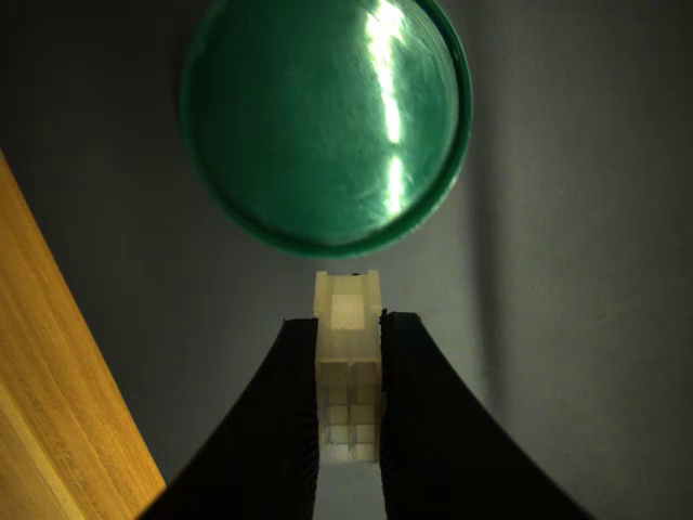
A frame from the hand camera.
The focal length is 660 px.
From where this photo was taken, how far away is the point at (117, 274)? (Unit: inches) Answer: 10.1 inches
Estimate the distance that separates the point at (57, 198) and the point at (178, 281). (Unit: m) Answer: 0.053 meters
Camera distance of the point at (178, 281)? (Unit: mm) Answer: 259 millimeters
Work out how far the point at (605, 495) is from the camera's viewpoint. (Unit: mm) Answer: 319 millimeters
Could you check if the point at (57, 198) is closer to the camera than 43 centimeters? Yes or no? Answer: yes
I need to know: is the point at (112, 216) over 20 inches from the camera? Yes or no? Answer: no
